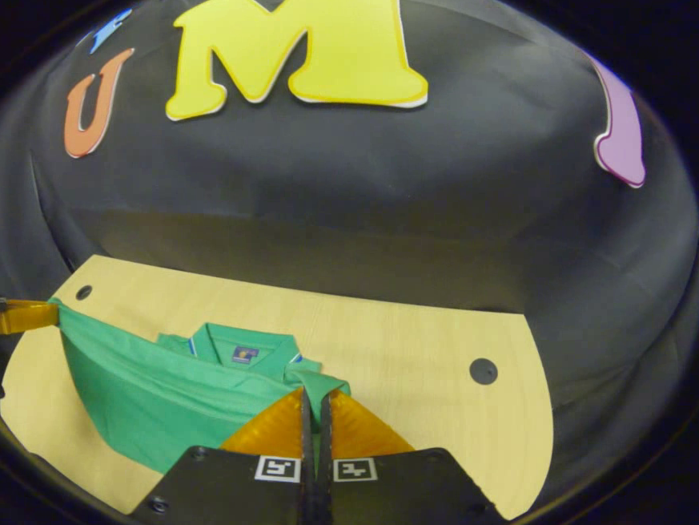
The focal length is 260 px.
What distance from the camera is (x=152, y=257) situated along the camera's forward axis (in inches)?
17.50

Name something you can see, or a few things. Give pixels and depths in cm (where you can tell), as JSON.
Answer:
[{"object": "shirt", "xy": [158, 387]}, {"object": "table", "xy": [415, 391], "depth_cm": 30.9}]

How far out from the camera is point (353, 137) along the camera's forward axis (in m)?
0.248

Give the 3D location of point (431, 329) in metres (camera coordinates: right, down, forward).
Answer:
(0.144, 0.128, 0.411)

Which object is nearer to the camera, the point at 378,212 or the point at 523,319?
the point at 378,212

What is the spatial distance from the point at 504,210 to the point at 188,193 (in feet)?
1.435

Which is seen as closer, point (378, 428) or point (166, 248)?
point (378, 428)

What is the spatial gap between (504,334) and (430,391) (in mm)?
210

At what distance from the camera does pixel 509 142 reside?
0.686ft

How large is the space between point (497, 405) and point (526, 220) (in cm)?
30.1

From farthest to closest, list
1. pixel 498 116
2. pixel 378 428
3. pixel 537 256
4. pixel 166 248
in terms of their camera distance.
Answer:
1. pixel 166 248
2. pixel 537 256
3. pixel 498 116
4. pixel 378 428

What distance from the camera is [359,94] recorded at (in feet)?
0.698

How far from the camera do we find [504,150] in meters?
0.218

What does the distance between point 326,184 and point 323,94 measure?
122mm

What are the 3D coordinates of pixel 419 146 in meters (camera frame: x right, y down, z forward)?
(0.077, -0.140, 0.241)

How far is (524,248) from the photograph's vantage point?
1.015 ft

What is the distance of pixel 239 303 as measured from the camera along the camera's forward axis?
1.397 ft

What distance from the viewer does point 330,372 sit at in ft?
1.080
